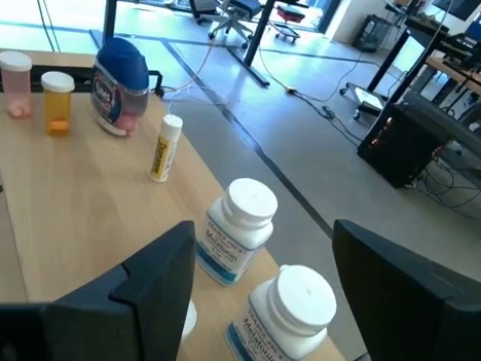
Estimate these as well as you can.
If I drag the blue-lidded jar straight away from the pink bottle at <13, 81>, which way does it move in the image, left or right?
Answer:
right
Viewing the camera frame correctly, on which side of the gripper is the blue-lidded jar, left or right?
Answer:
left
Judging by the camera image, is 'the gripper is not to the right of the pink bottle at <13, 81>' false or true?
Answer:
false
